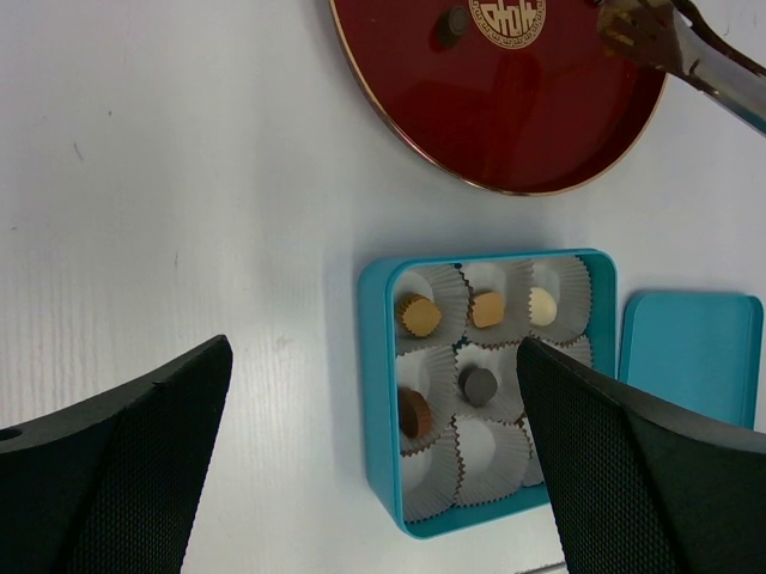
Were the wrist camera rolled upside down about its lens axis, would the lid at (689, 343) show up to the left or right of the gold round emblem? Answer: Left
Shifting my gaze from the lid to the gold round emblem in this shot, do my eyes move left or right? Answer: Left
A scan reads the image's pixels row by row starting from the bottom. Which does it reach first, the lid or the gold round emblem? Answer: The lid
